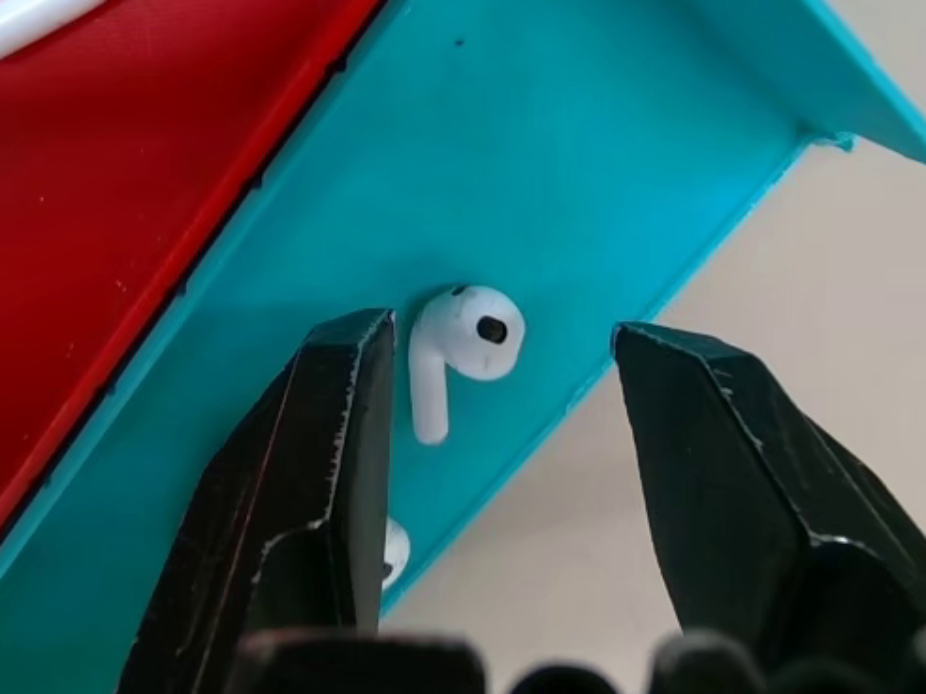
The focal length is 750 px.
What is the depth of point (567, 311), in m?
0.130
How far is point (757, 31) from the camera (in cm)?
10.2
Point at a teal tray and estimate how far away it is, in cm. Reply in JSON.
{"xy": [616, 128], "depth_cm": 12.0}
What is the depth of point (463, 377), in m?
0.130
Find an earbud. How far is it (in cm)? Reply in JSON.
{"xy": [460, 341], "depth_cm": 11.8}
